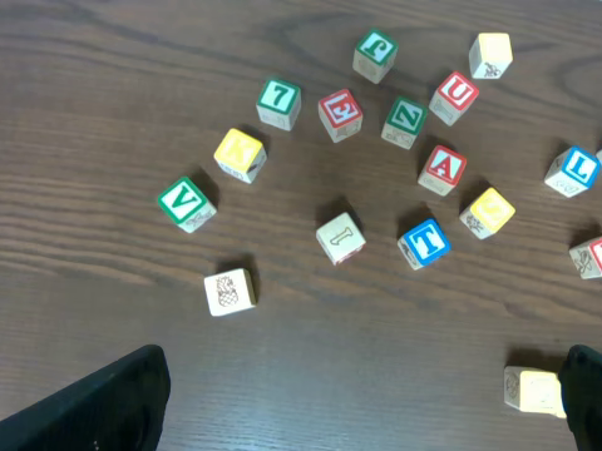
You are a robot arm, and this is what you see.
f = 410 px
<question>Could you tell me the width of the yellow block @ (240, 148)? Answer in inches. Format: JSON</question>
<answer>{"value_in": 1.2}</answer>
